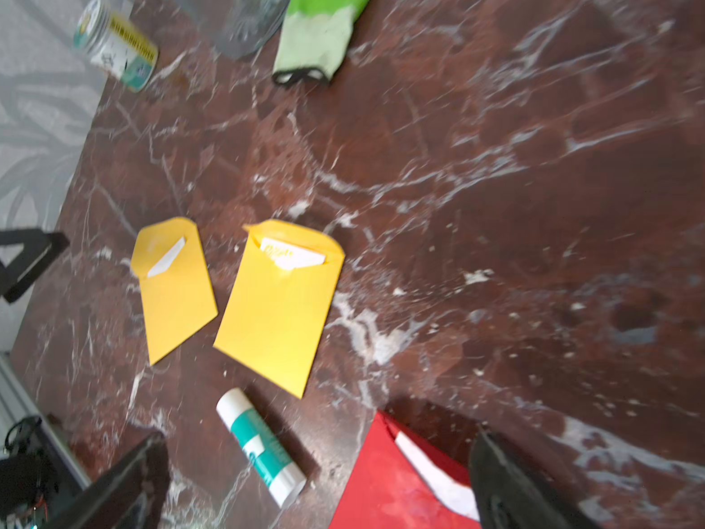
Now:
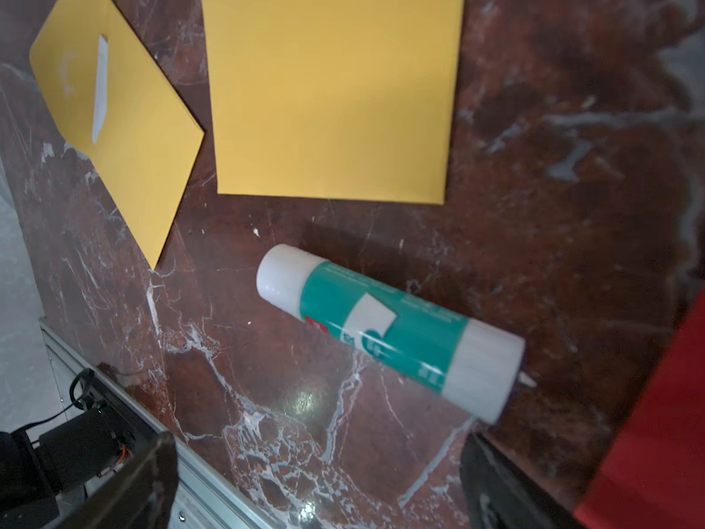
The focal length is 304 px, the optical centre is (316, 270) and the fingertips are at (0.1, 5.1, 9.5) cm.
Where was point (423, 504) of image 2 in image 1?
out of view
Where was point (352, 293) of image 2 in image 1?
[253, 431]
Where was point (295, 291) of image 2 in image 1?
[232, 417]
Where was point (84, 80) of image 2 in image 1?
[161, 250]
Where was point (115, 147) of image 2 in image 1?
[161, 287]
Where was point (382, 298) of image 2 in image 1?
[263, 439]
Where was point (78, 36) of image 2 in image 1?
[171, 232]
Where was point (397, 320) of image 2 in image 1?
[264, 452]
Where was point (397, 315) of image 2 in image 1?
[264, 450]
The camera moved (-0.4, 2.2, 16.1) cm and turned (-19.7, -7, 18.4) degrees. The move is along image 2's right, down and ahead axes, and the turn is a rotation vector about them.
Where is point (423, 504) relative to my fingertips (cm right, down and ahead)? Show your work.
In image 1: out of view, so can't triangulate
Depth ≈ 12.5 cm
Right of the camera ≈ 4.4 cm
Down from the camera ≈ 8.9 cm
Offset = (right, down, depth) - fingertips = (4.4, 8.9, 12.5) - (0.1, 5.1, 9.5) = (4.3, 3.8, 3.0) cm
Is that point where the fingertips would close? no
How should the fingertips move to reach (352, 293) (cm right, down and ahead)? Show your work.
In image 1: (253, 431)
Lens distortion: small, but non-square pixels can throw off triangulation
Depth ≈ 9.7 cm
Right of the camera = (x - centre x) * depth / focal length = (352 - 316) * 9.7 / 304 = 1.1 cm
Down from the camera = (y - centre y) * depth / focal length = (293 - 270) * 9.7 / 304 = 0.7 cm
Offset = (right, down, depth) - fingertips = (1.1, 0.7, 9.7) - (0.1, 5.1, 9.5) = (1.0, -4.4, 0.2) cm
Is that point where the fingertips would close? no
